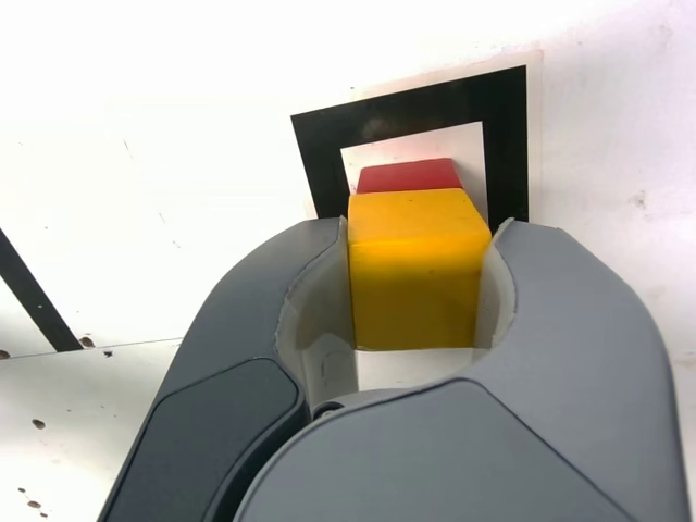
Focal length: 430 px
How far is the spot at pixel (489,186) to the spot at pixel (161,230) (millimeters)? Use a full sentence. The spot at pixel (489,186) and the spot at pixel (161,230) sit about 162 millimeters from each other.
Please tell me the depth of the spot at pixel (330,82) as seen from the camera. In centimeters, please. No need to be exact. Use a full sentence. The spot at pixel (330,82) appears at a camera distance of 17 centimeters.
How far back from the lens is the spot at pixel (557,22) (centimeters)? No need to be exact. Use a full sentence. From the viewpoint of this photo, the spot at pixel (557,22) is 16 centimeters away.
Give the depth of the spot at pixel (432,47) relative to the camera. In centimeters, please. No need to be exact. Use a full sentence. The distance from the camera to the spot at pixel (432,47) is 17 centimeters.
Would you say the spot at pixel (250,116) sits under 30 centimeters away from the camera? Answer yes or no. yes
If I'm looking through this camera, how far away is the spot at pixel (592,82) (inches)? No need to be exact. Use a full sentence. The estimated depth of the spot at pixel (592,82) from the camera is 7 inches.
